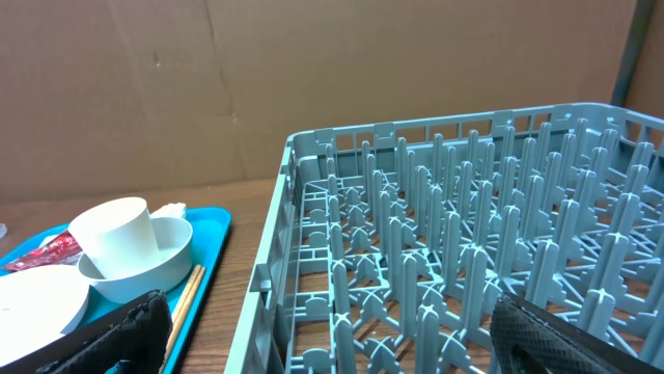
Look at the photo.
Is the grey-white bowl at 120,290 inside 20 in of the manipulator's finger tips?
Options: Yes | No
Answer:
Yes
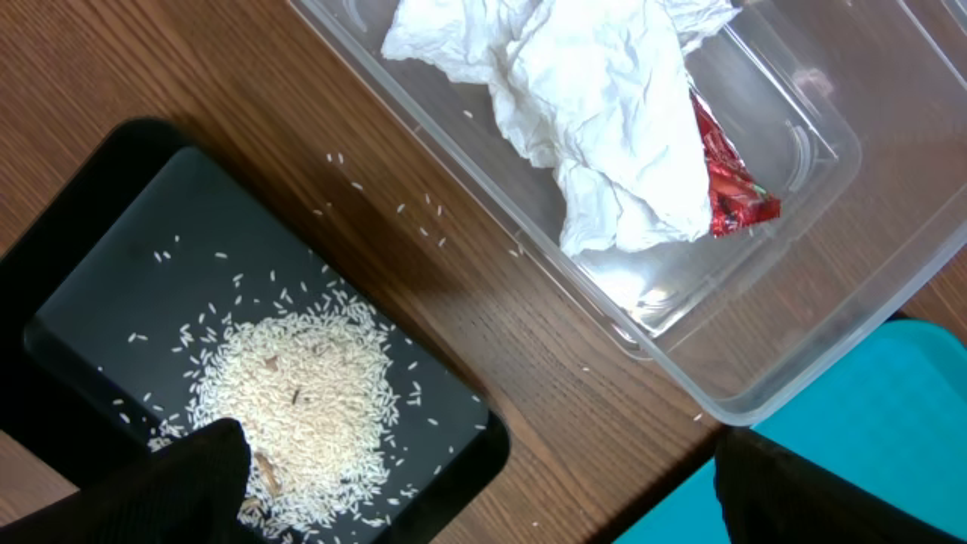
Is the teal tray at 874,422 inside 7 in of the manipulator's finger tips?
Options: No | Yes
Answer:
No
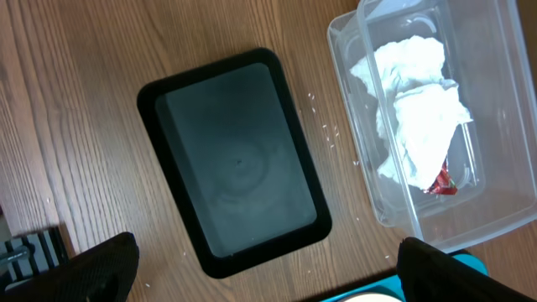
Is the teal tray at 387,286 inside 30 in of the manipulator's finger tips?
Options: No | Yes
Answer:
Yes
